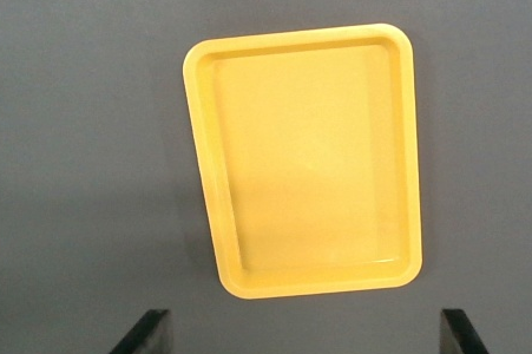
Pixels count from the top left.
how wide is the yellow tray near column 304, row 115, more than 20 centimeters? Yep
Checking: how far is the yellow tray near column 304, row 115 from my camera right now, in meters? 0.565 meters
